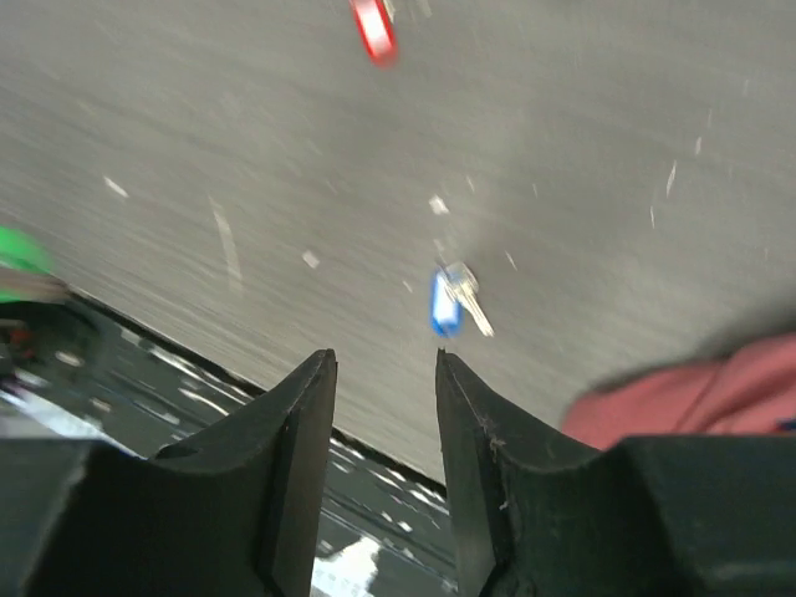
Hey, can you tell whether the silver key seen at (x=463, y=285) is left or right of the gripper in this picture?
right
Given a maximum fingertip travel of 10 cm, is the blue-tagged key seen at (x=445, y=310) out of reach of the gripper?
yep
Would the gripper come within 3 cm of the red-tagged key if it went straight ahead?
yep
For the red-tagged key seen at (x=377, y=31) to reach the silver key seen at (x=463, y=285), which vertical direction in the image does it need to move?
down
